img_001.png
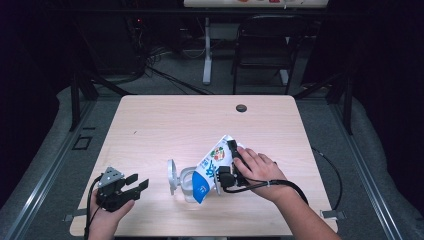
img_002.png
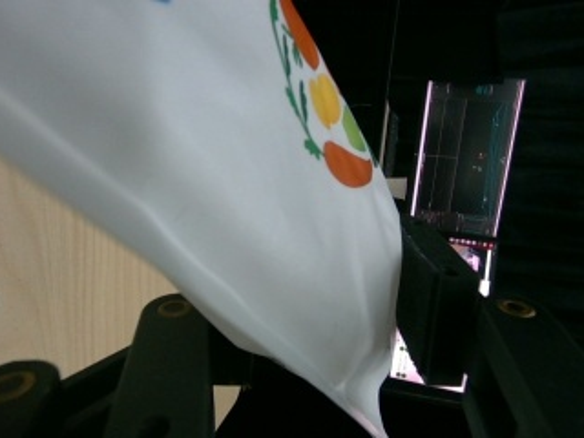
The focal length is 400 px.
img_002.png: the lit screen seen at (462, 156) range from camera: 1.79 m.
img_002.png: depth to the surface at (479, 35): 1.64 m.
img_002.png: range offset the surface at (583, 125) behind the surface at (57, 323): 1.63 m.
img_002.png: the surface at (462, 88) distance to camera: 1.74 m.
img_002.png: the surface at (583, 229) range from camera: 1.94 m.
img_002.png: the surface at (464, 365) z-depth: 0.08 m.
